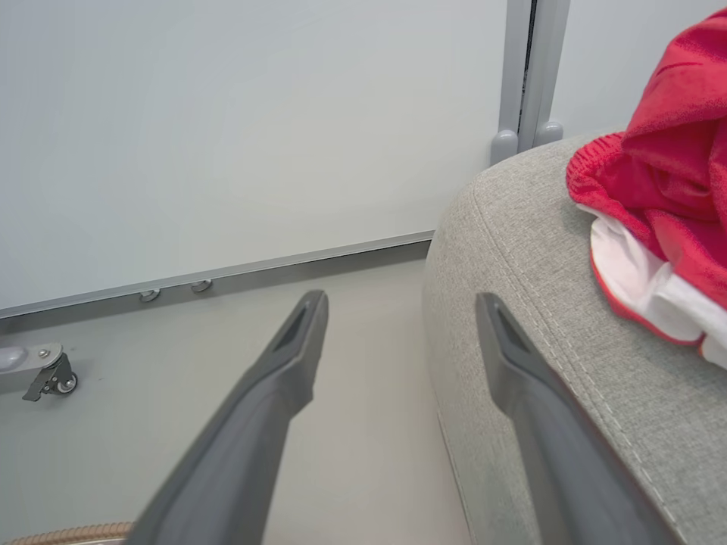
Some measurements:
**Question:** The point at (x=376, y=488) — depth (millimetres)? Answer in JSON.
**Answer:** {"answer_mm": 430}

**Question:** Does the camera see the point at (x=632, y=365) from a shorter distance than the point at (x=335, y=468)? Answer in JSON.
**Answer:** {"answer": true}

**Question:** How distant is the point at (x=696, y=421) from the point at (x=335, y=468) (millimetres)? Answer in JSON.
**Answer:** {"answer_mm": 412}

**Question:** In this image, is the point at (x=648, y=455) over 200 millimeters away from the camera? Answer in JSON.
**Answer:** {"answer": false}

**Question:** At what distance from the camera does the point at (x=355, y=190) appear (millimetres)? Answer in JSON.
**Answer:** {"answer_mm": 572}

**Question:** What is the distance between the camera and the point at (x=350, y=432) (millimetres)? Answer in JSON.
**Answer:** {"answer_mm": 485}

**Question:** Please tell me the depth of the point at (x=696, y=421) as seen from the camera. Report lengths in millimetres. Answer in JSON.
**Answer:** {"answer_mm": 121}

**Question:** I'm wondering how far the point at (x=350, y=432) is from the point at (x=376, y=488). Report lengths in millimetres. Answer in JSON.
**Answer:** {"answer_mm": 77}

